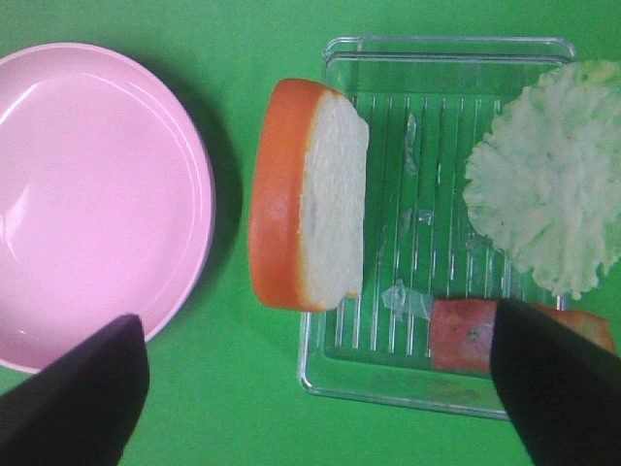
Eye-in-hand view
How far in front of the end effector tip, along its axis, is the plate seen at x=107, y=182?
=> approx. 21.2 cm
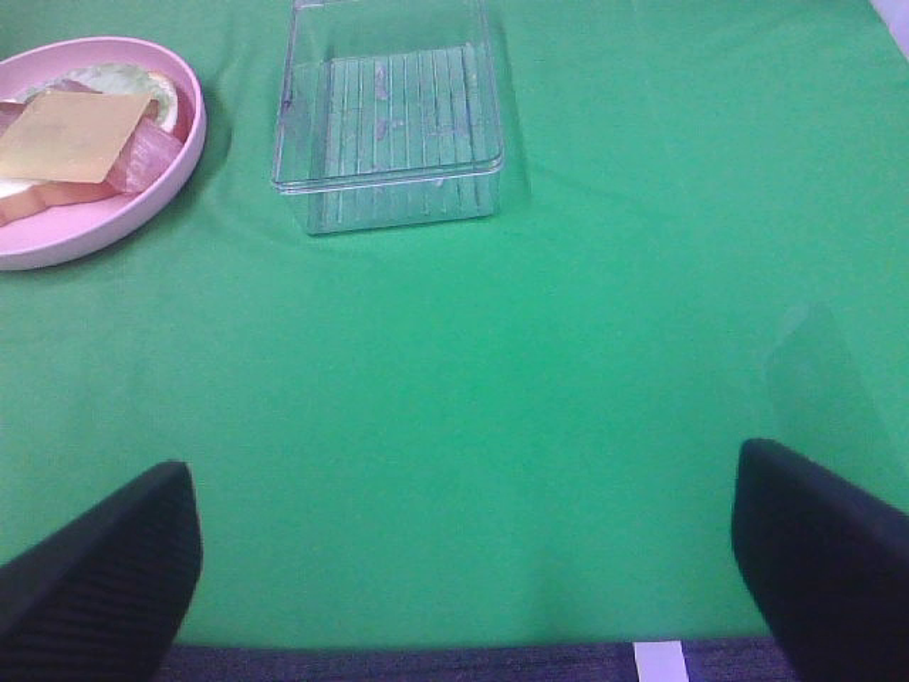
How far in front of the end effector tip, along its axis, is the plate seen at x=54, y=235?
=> approx. 33.9 cm
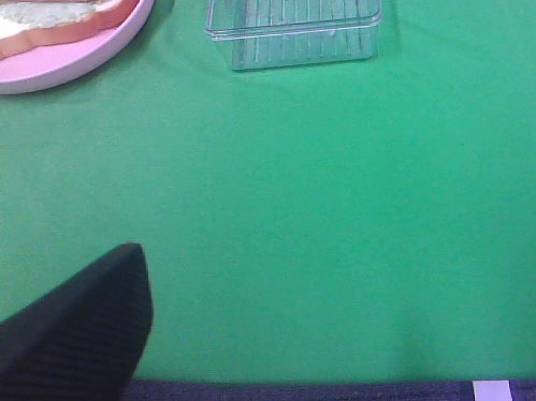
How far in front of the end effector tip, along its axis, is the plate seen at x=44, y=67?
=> approx. 33.9 cm
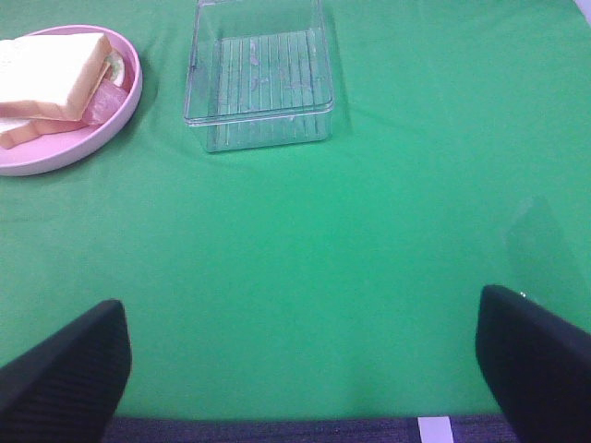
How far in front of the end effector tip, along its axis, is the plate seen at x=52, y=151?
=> approx. 34.3 cm
